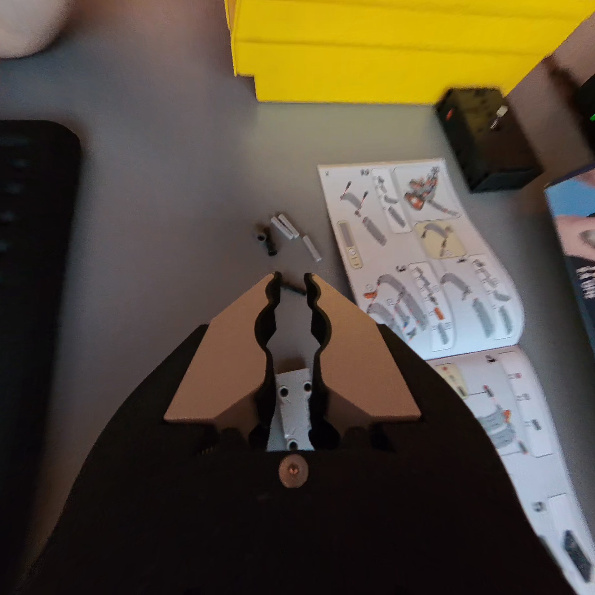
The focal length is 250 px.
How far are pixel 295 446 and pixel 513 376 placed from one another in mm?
166

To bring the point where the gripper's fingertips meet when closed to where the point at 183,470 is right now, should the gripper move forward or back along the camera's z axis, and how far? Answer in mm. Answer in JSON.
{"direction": "back", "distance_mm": 103}

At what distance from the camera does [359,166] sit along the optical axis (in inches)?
9.10

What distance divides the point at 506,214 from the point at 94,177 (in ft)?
1.181

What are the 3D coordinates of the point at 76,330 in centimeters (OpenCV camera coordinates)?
(-14.8, 2.2, 16.7)

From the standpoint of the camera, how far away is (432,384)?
72 mm

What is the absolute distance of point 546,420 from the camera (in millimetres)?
177

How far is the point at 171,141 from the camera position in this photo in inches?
8.56

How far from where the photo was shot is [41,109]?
21.2cm

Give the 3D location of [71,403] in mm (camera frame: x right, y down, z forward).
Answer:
(-141, 66, 155)

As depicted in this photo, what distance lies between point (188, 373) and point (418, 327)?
0.156 m

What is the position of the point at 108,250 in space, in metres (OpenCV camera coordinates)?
(-0.140, -0.034, 0.184)

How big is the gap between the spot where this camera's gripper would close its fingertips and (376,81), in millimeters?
219

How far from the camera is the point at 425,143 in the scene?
0.249 meters

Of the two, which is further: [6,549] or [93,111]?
[93,111]

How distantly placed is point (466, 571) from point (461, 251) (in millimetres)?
213

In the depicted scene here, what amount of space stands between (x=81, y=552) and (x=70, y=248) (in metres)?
0.208

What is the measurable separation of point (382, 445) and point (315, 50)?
275 mm

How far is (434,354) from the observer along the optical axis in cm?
18.2

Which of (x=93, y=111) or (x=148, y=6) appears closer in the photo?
(x=93, y=111)

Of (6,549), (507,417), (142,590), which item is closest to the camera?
(142,590)

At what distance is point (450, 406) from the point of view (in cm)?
6.6

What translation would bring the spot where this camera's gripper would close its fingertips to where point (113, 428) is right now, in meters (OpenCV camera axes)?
(-0.044, 0.046, -0.092)

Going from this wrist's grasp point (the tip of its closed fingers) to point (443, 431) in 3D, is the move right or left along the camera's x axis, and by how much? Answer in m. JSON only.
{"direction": "right", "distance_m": 0.037}

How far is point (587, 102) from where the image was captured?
0.277 metres

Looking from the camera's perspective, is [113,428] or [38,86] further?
[38,86]

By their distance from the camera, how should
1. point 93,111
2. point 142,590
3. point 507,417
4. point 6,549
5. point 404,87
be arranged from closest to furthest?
1. point 142,590
2. point 6,549
3. point 507,417
4. point 93,111
5. point 404,87
